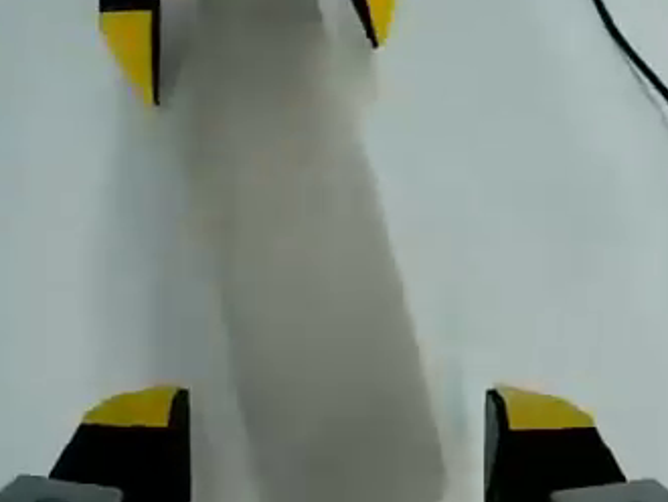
Q1. What is the distance between the camera and point column 490, row 61? Reply in plain English.
A1. It's roughly 20.5 centimeters from the lens.

Q2. Q: distance between point column 84, row 320 and point column 490, row 61? Reply in plain English.
A2. Close to 23.1 centimeters.

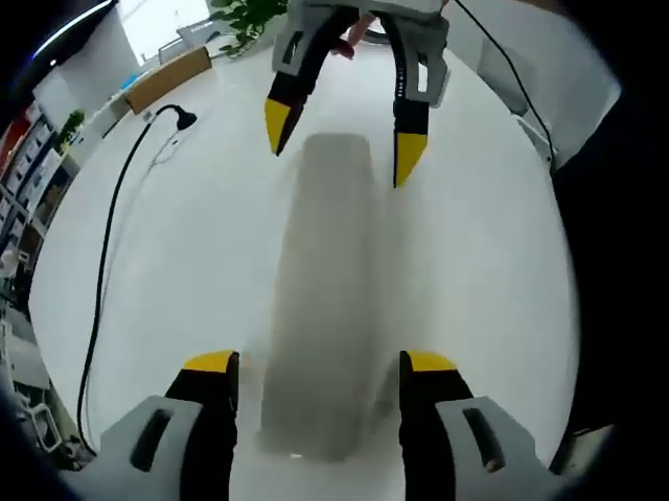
Q3. What is the distance between the camera and point column 325, row 95? Reply in plain English.
A3. It's roughly 25.7 centimeters from the lens.

Q4. Q: distance between point column 417, row 368 and point column 325, row 133? Reply in plain English.
A4. Close to 22.7 centimeters.

